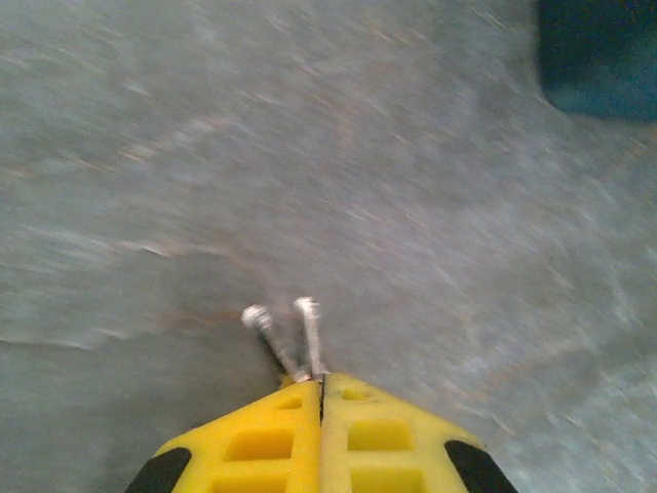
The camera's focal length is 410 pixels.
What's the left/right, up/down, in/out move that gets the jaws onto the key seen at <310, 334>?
Left 0.005 meters, then up 0.004 meters, then forward 0.018 meters

